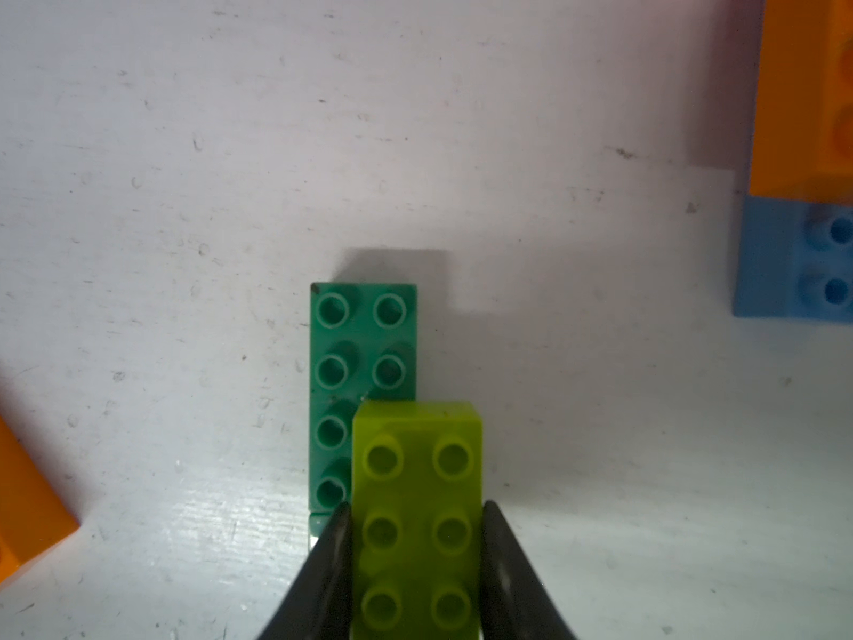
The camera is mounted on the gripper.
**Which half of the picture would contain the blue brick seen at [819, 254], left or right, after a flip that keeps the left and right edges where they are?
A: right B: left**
A

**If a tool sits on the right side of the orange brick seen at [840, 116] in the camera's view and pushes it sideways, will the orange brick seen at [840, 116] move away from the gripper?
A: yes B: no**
B

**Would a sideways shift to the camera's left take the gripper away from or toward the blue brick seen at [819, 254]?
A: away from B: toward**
A

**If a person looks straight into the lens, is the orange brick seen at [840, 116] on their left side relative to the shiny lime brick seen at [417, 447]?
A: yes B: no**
A

